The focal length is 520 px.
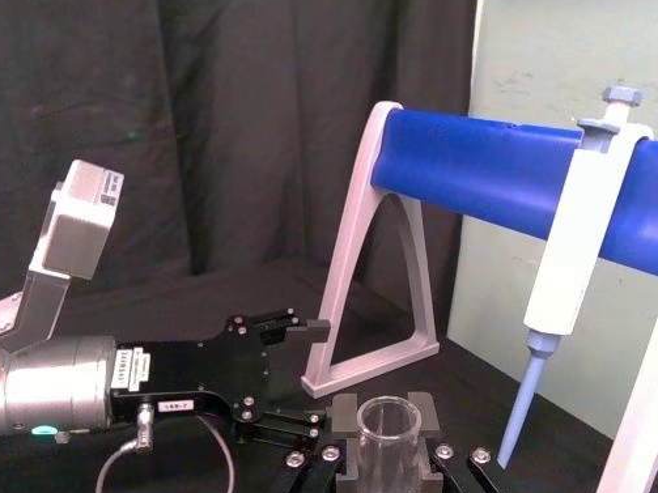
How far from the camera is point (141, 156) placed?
685mm

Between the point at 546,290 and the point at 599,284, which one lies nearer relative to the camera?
the point at 546,290

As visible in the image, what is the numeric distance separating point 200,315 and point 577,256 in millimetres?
504

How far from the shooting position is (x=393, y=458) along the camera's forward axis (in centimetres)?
13.6

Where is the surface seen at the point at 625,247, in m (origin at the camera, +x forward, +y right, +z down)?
(0.276, 0.162, 0.001)

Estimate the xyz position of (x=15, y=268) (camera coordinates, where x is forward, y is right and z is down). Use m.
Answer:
(0.667, -0.402, 0.029)

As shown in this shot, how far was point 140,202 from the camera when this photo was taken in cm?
70.7

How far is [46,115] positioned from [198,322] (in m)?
0.308

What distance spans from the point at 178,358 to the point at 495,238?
2.310ft

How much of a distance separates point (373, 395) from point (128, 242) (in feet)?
1.359

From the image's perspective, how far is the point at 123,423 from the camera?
0.326m

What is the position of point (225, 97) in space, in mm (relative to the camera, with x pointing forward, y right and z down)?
(729, -145, -210)

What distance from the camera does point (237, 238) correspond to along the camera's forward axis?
2.662 ft

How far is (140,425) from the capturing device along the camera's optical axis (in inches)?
12.11

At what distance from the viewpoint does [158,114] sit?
0.677 m

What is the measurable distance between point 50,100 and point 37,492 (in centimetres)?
43.9

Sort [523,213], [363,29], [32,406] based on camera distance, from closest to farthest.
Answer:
[32,406], [523,213], [363,29]

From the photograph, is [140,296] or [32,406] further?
[140,296]

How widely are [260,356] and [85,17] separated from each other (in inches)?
19.05

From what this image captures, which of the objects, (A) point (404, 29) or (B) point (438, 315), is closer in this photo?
(A) point (404, 29)

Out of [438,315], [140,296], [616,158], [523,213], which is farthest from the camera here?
[438,315]

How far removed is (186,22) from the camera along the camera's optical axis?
67.8cm

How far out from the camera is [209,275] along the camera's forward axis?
31.05 inches
